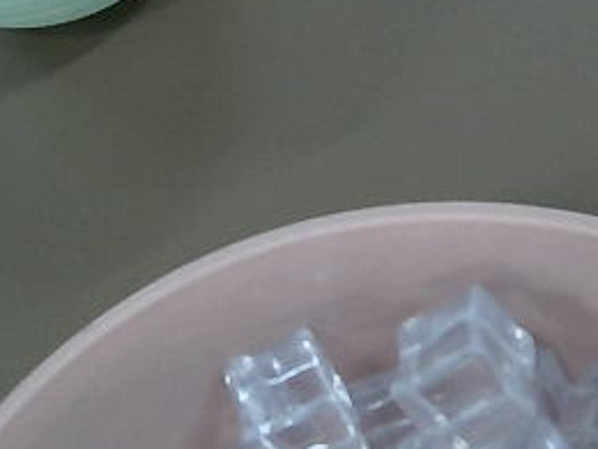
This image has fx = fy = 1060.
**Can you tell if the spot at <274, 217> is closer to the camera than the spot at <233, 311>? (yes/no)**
no

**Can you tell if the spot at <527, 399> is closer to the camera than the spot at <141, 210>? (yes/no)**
yes

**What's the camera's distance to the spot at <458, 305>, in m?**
Its depth is about 0.205 metres.

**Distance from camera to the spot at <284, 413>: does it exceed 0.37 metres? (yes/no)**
no

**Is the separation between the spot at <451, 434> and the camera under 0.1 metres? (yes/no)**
no

